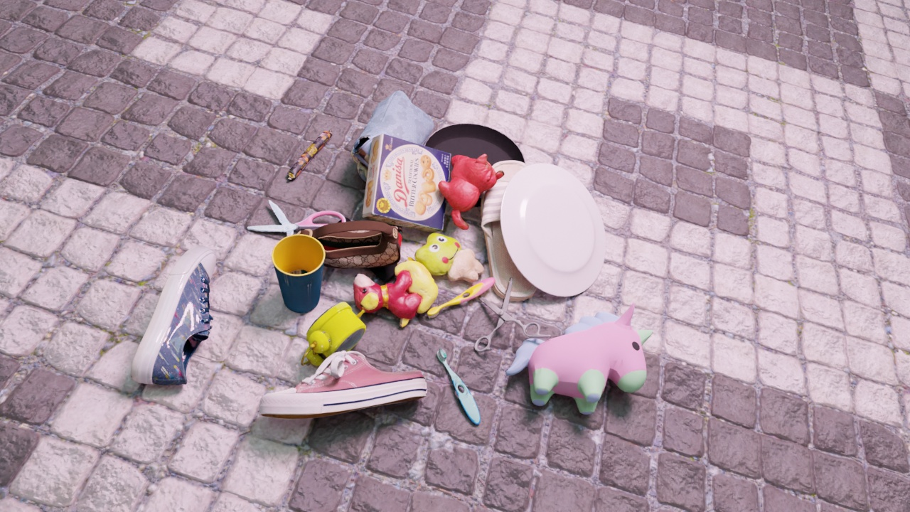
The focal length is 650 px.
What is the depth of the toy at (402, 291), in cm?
106.1
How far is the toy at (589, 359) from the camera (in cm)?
102.0
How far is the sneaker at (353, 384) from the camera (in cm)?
93.8
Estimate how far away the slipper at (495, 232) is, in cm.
116.1
